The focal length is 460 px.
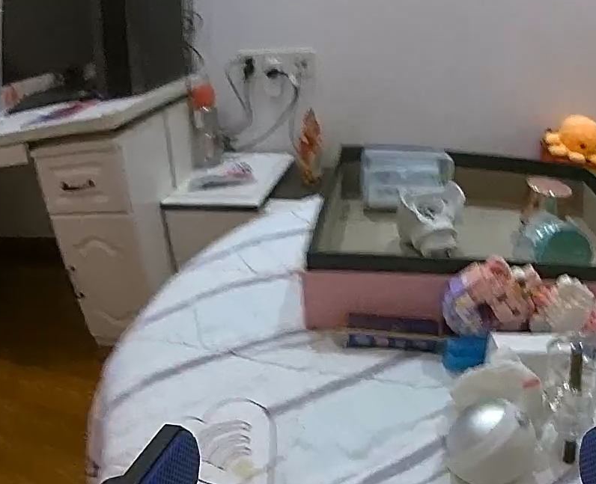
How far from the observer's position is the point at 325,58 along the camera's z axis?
137.7 centimetres

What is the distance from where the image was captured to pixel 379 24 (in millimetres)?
1291

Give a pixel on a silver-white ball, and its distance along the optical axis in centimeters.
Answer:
[490,446], 17.6 centimeters

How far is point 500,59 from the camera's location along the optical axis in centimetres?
124.6

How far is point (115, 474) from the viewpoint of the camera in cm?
21.8

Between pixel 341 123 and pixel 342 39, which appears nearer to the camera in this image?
pixel 342 39

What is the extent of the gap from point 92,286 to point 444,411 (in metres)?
1.27

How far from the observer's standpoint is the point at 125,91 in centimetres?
120.2

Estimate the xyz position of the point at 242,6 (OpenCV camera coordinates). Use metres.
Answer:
(-0.208, -0.760, 1.350)

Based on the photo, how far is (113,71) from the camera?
3.861 feet

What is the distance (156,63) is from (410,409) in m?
1.28

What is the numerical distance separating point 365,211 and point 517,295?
23.3 centimetres

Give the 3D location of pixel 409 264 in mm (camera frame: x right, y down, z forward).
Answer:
(70, 14, 284)

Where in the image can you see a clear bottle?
(576, 387)

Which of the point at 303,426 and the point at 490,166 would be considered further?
the point at 490,166

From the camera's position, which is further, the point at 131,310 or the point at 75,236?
the point at 131,310

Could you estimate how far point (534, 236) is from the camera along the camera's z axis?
0.32m

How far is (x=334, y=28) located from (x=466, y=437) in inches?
53.94

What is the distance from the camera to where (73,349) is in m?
1.41
